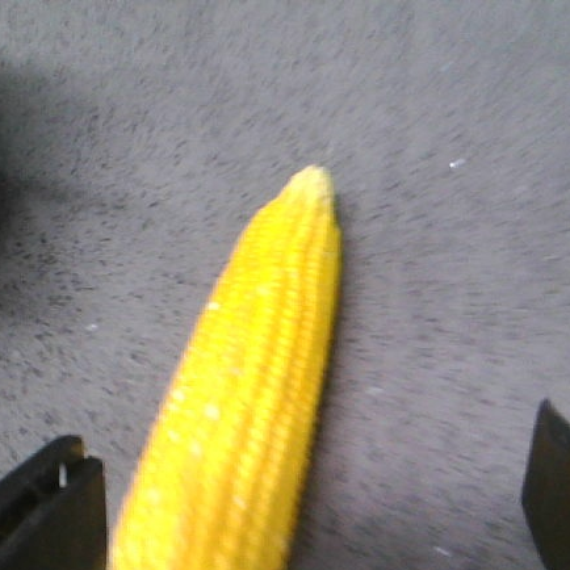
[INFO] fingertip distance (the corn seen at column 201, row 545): 8cm
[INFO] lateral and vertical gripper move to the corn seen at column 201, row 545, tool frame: left by 3cm, down by 6cm
